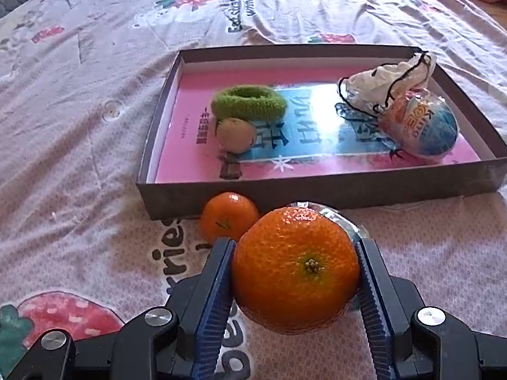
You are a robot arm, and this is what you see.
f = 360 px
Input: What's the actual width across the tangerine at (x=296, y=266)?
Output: 3.7 cm.
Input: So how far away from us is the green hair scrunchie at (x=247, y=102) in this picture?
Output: 30.1 cm.
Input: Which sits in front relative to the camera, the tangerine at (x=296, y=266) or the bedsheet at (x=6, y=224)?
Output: The tangerine.
